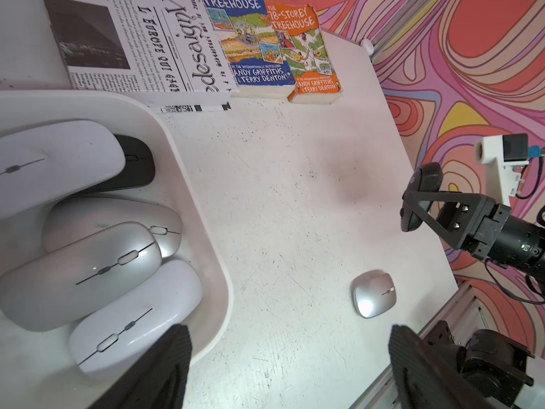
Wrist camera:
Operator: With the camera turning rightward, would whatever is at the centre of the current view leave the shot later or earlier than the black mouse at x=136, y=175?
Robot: later
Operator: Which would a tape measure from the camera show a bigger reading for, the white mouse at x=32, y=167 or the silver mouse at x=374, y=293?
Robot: the silver mouse
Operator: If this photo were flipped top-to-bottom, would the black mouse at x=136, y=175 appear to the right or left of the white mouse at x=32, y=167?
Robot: right
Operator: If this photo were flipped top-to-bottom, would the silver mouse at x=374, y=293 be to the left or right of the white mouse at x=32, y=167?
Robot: right
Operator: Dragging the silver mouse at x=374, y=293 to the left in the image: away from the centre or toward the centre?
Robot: toward the centre
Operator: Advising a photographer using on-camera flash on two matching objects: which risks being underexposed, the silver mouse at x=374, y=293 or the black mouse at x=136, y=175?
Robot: the silver mouse
